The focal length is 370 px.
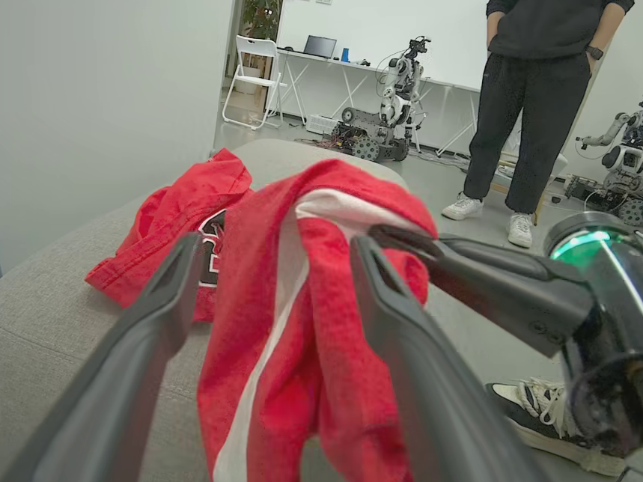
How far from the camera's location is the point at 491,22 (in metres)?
1.687

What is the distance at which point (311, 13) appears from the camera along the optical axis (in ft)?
11.591

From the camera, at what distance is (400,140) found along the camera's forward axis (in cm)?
307.9

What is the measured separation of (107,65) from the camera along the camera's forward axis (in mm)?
690

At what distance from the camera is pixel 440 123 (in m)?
3.561

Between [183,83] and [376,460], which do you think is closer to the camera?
[376,460]

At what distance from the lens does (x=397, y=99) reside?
2.824 metres

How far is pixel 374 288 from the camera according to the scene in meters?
0.088

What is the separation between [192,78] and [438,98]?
293.2 cm

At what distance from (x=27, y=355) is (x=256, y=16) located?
419.1 centimetres

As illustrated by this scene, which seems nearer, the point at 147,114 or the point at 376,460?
the point at 376,460

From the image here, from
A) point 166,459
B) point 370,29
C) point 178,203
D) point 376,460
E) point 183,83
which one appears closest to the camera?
point 376,460

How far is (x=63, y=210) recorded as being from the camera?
2.230 ft

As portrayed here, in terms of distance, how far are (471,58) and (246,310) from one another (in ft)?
12.319

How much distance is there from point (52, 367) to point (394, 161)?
3.084 meters

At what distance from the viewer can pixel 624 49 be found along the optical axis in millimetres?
2751

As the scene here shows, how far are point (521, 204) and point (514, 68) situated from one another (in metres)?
0.608

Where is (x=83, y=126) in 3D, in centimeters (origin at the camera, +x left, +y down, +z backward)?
(48.2, -23.3, -67.0)

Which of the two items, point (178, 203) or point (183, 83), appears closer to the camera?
point (178, 203)

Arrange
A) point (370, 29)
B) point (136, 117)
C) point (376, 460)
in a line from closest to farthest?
point (376, 460), point (136, 117), point (370, 29)

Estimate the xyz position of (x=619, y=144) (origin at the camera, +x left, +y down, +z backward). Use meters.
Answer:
(-2.122, -0.698, -2.849)

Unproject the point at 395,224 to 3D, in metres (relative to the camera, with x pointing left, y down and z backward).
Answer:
(-0.028, -0.007, -0.149)

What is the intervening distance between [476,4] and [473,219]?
217.8cm
